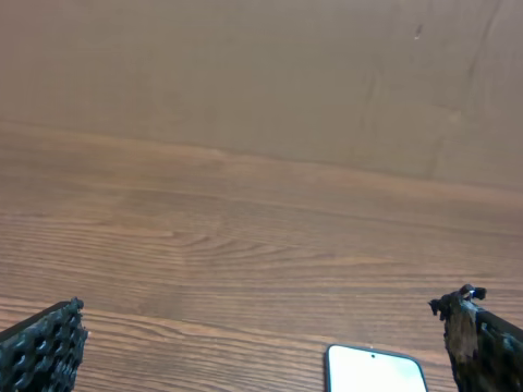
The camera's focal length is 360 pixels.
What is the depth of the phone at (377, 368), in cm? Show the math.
True span ≈ 7.8 cm
Edges: (326, 368), (421, 368)
Span in pixels = 421 - 326 = 95 px
Depth = focal length * true span / span in pixels = 360 * 7.8 / 95 = 29.6 cm
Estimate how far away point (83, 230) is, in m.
0.385
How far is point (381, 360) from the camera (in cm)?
28.1
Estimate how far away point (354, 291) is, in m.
0.356
